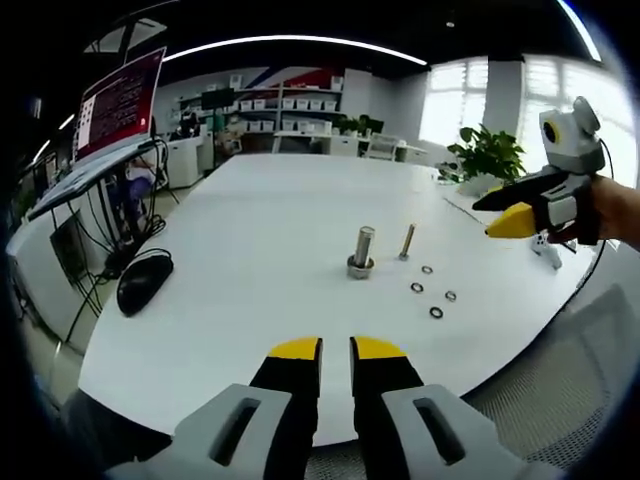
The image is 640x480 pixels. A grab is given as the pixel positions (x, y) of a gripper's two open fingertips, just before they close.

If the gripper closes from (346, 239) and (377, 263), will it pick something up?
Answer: Yes

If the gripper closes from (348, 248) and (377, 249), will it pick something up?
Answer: Yes

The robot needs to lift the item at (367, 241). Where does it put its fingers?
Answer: [[344, 246], [382, 255]]

